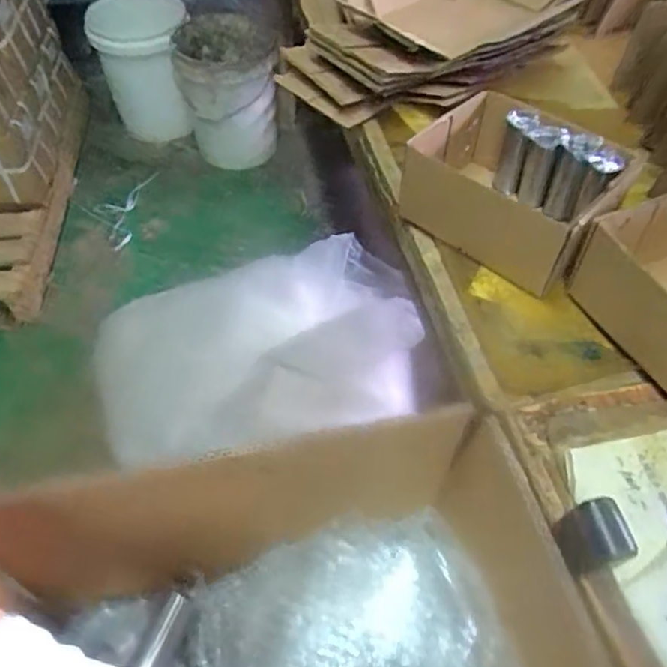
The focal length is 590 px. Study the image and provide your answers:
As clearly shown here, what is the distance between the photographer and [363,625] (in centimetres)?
48.7

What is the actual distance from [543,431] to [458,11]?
2.498 feet

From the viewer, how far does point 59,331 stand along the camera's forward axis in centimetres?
168.8

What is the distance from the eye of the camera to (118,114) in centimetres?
223.9

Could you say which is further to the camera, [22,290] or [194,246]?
[194,246]

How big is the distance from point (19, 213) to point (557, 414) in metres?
1.666

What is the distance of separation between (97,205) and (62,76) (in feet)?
1.636

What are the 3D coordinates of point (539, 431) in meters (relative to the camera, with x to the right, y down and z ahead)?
(0.178, 0.084, 0.508)

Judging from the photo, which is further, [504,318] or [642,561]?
[504,318]

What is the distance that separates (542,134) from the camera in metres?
0.637

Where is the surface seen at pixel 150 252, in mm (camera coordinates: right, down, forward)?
(-575, -256, 1879)

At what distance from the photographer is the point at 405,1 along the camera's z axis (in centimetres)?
98.7

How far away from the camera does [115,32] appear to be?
2006 millimetres

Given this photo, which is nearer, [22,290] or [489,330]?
[489,330]

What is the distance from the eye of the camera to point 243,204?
2.106 m

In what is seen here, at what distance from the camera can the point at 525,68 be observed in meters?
0.813

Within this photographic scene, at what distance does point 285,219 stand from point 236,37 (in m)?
0.613

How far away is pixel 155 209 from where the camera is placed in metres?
1.985

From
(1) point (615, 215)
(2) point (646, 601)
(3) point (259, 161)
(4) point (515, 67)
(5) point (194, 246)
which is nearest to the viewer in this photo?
(2) point (646, 601)

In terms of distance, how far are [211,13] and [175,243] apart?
78.2cm

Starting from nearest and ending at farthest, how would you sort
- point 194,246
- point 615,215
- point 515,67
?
1. point 615,215
2. point 515,67
3. point 194,246

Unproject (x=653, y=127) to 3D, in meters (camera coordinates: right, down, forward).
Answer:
(0.417, -0.268, 0.768)

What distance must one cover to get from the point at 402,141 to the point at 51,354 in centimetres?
128.1
